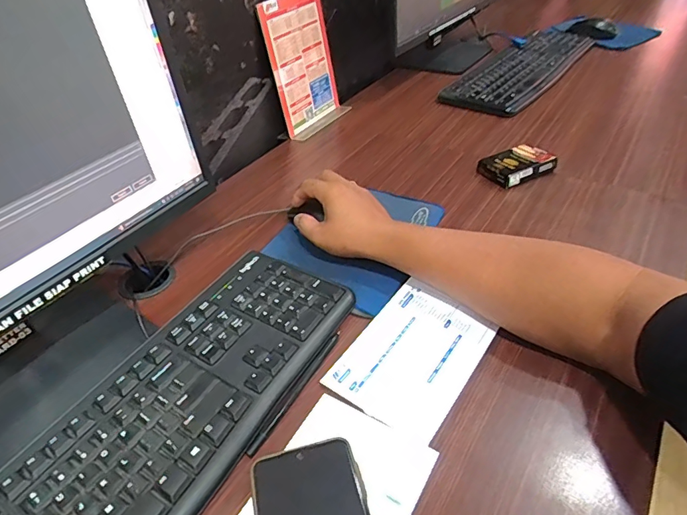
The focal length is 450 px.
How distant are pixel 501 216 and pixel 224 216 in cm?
37.8

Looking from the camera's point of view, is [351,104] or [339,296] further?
[351,104]

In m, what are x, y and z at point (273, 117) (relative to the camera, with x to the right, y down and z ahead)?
(-0.123, -0.245, 0.787)

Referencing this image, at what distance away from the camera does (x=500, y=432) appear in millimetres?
364

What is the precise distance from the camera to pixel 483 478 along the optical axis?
0.34 meters

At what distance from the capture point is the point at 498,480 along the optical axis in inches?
13.23

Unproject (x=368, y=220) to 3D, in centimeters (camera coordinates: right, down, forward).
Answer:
(2.7, -4.1, 49.1)

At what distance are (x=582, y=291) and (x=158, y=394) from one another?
1.217ft

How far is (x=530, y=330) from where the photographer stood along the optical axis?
40.3 cm

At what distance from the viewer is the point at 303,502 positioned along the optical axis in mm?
315

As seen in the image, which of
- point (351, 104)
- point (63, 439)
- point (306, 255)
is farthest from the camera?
point (351, 104)

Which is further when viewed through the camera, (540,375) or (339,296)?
(339,296)

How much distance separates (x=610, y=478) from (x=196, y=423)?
31.8cm

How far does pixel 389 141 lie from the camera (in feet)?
2.36

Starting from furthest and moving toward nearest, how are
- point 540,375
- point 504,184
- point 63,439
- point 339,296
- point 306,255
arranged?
point 504,184
point 306,255
point 339,296
point 540,375
point 63,439

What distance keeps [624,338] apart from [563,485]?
12.5cm

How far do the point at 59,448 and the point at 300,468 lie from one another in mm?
195

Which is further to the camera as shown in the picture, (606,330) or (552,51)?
(552,51)

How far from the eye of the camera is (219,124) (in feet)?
2.24

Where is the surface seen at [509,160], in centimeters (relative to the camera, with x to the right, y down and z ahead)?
(23.4, -13.7, 63.9)

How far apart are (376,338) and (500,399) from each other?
125 mm

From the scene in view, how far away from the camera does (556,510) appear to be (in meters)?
0.32

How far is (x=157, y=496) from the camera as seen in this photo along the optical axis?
32.5 cm
